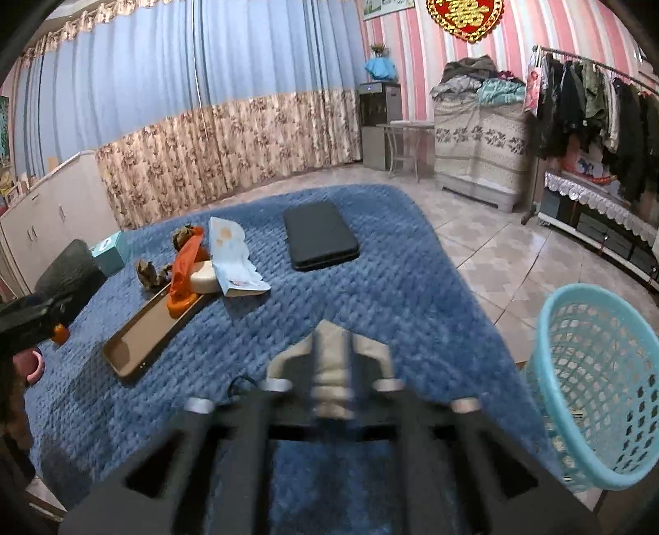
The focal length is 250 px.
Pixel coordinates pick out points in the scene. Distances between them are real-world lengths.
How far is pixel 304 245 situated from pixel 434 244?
0.529 ft

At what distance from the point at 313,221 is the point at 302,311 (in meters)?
0.16

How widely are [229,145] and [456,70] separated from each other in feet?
6.93

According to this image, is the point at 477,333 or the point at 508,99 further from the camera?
the point at 508,99

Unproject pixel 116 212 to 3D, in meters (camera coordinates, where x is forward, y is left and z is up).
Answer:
(1.652, 1.959, 0.517)

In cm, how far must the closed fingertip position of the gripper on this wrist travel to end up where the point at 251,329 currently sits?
11.1

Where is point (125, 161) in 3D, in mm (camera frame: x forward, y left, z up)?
(1533, 1826, 958)

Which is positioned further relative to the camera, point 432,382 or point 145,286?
point 145,286

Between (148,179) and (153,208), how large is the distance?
0.29 metres

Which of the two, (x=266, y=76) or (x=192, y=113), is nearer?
(x=192, y=113)

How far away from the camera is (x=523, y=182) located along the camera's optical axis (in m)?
1.43

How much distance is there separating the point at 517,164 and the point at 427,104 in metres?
1.27

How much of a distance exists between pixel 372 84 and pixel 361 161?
3.310 feet

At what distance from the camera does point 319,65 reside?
2.08m

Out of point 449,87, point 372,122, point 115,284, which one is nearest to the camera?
point 115,284

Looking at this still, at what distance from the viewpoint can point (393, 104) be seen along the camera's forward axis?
2.25m

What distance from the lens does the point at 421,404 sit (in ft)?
0.23

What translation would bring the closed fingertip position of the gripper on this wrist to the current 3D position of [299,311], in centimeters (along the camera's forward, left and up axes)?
(9.9, 3.0, -0.2)

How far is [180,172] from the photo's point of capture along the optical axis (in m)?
1.91

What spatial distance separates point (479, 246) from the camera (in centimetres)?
119.6

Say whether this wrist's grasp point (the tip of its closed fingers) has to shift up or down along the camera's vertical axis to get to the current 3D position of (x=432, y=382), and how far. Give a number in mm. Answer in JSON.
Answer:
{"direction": "down", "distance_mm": 41}

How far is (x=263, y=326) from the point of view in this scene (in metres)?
0.21

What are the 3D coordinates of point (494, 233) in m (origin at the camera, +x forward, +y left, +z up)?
(1.300, -0.990, 0.216)

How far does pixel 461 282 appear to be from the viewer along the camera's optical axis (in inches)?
9.33

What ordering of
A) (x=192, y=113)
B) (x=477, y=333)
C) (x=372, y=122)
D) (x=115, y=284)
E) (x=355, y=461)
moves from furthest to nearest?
(x=372, y=122) > (x=192, y=113) > (x=115, y=284) > (x=477, y=333) > (x=355, y=461)

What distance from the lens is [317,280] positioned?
0.26 m

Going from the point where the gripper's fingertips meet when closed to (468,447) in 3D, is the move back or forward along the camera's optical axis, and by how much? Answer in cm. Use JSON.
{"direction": "back", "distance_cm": 8.2}
